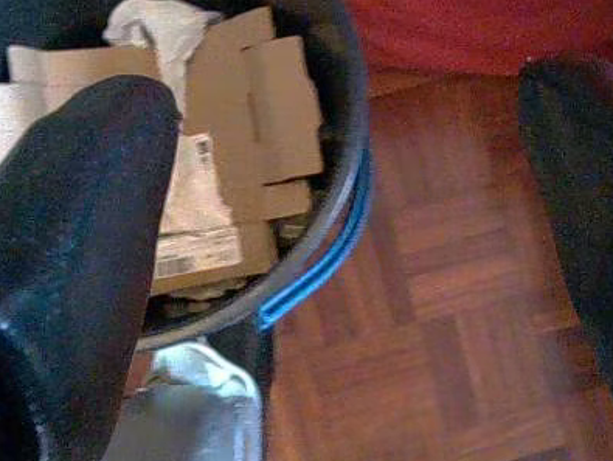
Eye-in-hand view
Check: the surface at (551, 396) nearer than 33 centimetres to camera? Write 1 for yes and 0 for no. 0
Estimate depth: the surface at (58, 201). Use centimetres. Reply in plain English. I'd estimate 6.5 centimetres.
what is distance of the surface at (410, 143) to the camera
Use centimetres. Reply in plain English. Estimated at 67.2 centimetres.
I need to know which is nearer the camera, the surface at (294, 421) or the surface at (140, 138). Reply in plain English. The surface at (140, 138) is nearer the lens.
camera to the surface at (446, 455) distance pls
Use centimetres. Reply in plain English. That's 71.4 centimetres.
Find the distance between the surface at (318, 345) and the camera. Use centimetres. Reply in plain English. 70.1 centimetres from the camera.
